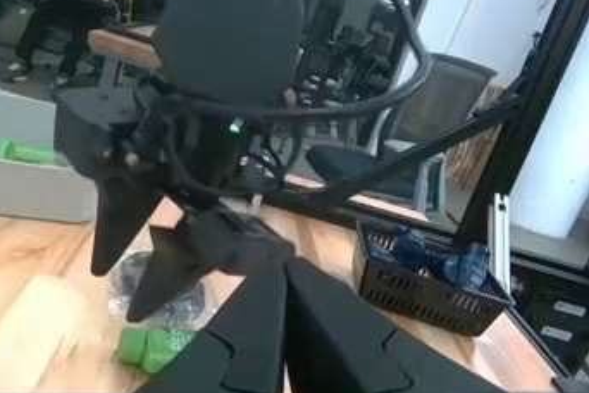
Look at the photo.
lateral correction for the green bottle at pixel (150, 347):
left
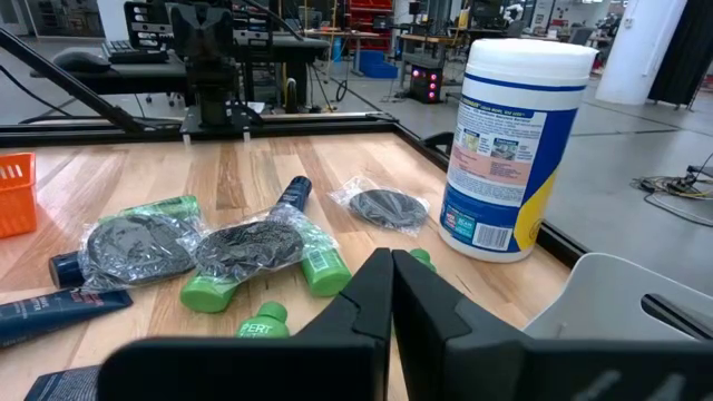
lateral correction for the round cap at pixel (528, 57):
right
